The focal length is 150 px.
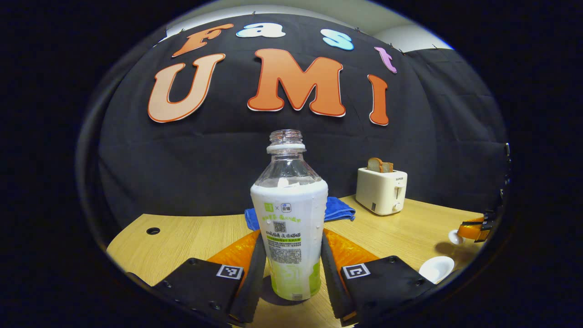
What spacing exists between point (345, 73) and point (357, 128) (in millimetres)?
308

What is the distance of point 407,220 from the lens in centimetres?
35.7

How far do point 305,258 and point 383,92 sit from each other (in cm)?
89.5

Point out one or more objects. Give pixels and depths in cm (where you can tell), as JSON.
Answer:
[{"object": "teacup", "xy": [436, 269]}, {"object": "toaster", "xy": [381, 191], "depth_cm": 43.2}, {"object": "uncapped water bottle", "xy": [289, 228]}]

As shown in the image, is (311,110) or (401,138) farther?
(401,138)

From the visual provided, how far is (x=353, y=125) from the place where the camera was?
1.933 ft

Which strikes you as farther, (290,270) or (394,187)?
(394,187)

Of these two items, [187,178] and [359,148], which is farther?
[359,148]

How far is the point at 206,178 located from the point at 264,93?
398 millimetres

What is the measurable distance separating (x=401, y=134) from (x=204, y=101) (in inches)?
41.84

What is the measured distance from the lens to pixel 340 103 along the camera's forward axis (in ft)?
1.745

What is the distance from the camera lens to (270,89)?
17.39 inches

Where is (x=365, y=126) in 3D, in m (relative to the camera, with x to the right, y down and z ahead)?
(0.356, -0.218, 0.613)

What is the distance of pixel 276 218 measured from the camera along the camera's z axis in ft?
0.297

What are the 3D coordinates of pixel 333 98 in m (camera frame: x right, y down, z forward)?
(0.170, -0.318, 0.517)

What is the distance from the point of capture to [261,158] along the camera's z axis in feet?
1.668

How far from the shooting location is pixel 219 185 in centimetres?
48.1

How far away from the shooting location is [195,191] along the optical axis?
447 millimetres
